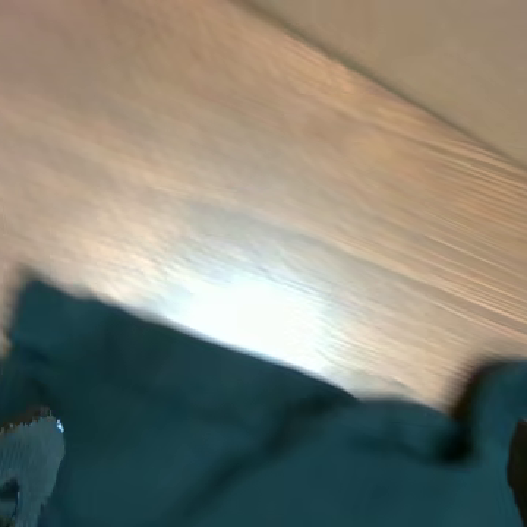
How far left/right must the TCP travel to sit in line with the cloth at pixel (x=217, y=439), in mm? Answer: 45 left
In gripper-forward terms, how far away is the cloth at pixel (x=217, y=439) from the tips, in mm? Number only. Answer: 162
